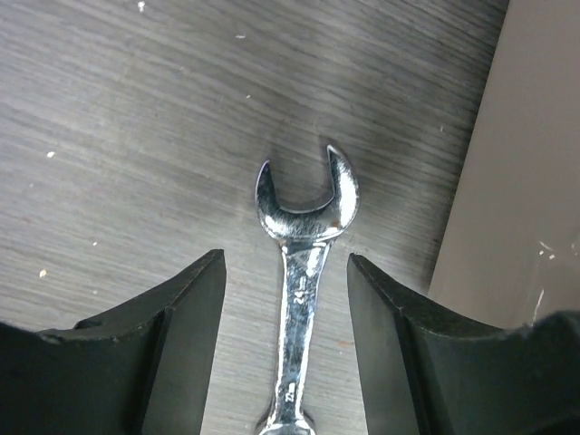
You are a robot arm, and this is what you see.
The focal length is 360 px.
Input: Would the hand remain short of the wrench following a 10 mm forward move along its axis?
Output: yes
